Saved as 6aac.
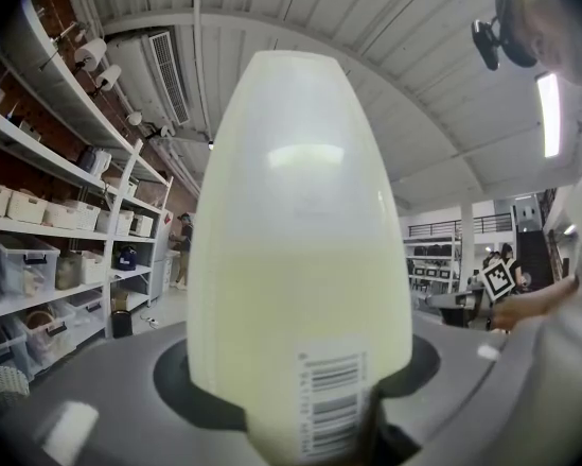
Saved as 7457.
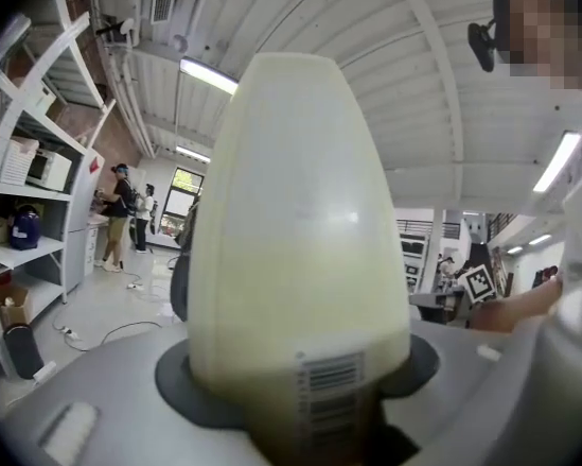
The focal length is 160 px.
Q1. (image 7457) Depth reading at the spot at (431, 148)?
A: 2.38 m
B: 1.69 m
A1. B

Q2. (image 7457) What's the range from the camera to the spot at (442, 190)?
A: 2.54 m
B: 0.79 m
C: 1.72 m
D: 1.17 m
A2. A

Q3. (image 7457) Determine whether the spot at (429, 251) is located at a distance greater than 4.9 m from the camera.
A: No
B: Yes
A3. A

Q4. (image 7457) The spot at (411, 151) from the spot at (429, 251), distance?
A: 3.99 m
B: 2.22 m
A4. B

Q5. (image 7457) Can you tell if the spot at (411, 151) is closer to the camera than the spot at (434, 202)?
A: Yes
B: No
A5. A

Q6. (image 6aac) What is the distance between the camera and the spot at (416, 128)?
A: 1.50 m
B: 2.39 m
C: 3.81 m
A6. A

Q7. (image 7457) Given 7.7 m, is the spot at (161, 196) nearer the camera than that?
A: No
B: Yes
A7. B

